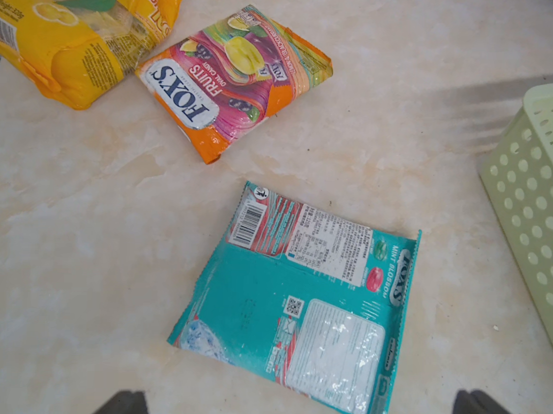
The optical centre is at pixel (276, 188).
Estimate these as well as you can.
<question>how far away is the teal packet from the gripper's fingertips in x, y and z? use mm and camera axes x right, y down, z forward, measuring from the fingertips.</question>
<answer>(5, 18, 150)</answer>
